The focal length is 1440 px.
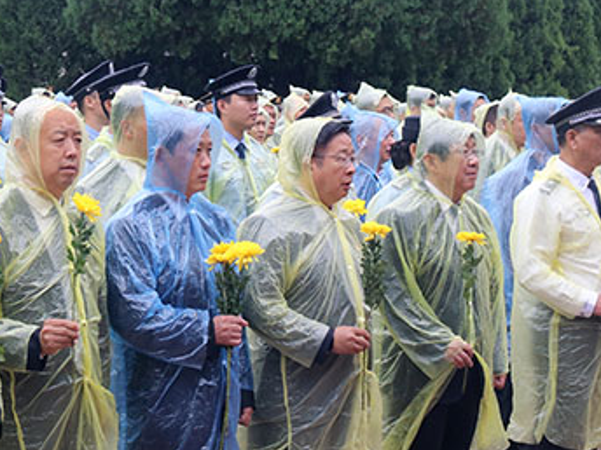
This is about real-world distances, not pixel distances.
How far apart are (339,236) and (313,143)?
1.20 ft

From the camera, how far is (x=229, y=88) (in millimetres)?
7878

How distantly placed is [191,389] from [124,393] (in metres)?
0.26

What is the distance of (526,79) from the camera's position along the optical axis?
34.3m

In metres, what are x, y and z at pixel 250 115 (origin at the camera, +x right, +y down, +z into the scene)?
(-0.27, -0.59, 7.85)

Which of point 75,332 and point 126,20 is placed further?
point 126,20

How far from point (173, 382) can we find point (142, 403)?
5.7 inches

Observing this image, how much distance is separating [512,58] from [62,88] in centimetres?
1052

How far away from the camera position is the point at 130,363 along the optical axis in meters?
5.02

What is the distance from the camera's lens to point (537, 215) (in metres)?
6.45

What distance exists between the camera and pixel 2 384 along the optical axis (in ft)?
15.5

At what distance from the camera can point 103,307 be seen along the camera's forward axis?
4.88m

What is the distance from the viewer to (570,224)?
6.43 meters

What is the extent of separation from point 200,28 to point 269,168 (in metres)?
18.5

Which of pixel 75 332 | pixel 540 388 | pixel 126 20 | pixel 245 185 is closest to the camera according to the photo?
pixel 75 332

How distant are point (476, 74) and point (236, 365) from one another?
86.4 feet

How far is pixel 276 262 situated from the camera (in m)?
5.33

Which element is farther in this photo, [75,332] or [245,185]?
[245,185]

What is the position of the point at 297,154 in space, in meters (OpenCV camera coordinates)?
(-0.01, -0.27, 5.48)

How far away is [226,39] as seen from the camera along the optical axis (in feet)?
90.1

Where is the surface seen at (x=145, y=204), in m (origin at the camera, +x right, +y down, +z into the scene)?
(-0.54, -0.07, 4.99)

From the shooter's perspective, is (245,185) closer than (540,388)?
No

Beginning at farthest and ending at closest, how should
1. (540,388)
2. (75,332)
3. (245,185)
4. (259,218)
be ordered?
1. (245,185)
2. (540,388)
3. (259,218)
4. (75,332)
